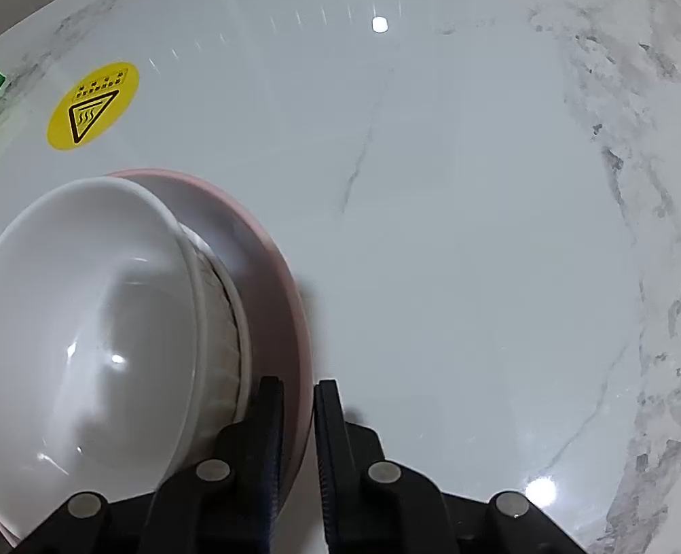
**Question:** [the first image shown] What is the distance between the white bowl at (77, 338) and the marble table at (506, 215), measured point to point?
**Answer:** 21.0 cm

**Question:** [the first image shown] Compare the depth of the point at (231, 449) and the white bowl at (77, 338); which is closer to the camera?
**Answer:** the point at (231, 449)

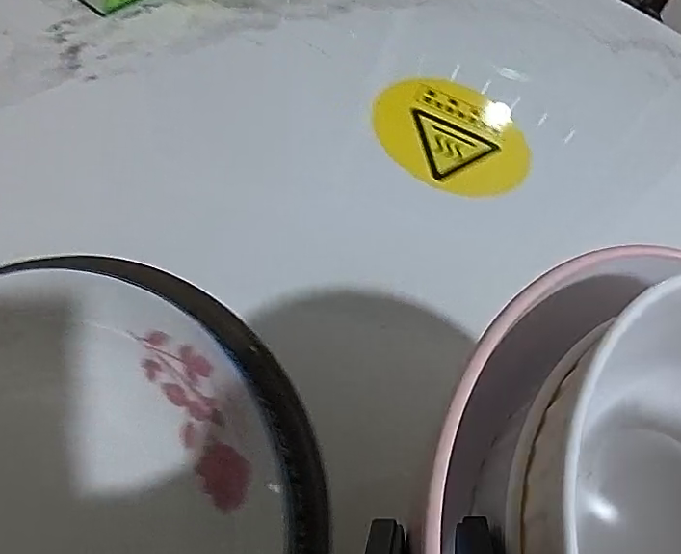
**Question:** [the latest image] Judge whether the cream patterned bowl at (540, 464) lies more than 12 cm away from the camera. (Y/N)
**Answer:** N

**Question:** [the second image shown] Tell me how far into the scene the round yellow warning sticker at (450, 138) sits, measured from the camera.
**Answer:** 34.1 cm

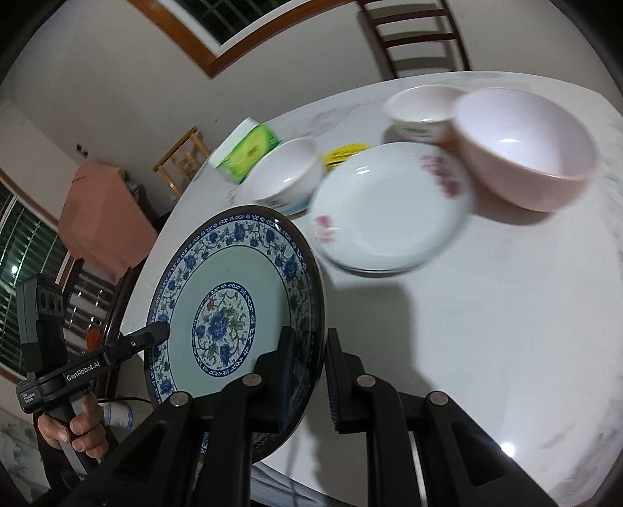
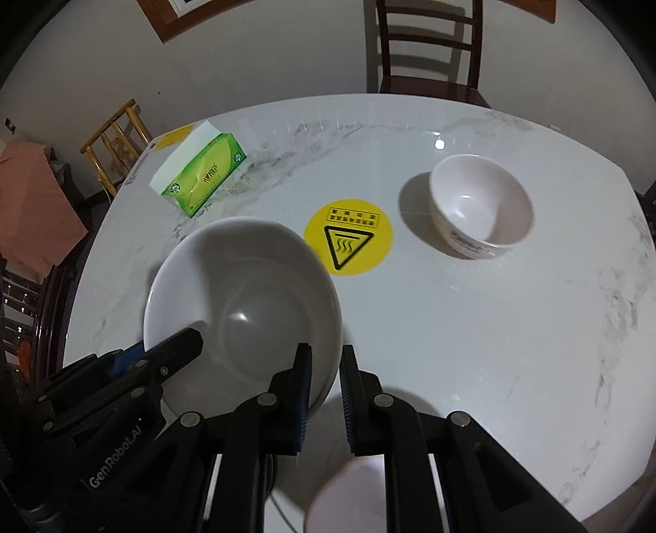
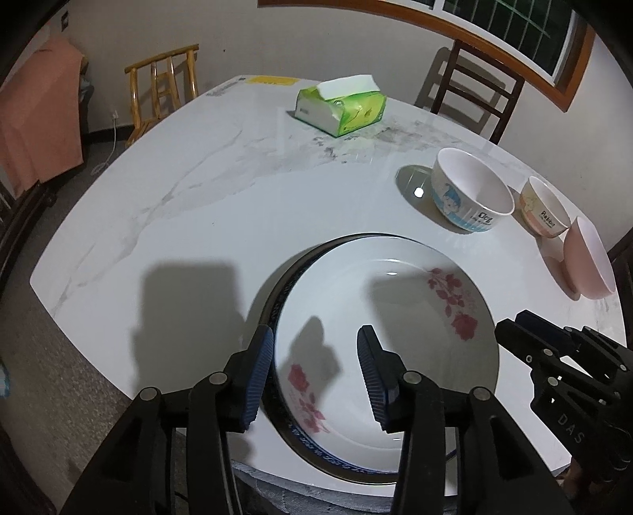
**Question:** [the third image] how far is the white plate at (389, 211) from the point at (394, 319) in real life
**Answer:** 11.6 cm

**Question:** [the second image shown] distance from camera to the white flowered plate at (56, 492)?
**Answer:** 19.2 cm

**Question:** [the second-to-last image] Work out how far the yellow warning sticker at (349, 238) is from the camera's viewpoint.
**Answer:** 27.3 cm

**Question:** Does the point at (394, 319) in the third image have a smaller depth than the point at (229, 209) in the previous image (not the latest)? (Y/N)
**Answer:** Y

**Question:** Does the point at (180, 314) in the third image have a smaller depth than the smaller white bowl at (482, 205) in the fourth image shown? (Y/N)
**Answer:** Y

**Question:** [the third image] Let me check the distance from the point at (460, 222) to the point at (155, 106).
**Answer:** 179.8 cm

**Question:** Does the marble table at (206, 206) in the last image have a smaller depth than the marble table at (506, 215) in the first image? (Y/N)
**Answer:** N

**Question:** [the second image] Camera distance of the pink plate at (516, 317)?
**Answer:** 12.1 cm

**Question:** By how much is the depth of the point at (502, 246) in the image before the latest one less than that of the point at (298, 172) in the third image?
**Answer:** 15.7 cm

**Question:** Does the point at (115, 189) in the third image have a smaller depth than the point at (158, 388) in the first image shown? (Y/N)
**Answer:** N

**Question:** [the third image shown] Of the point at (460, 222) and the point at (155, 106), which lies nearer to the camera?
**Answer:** the point at (460, 222)

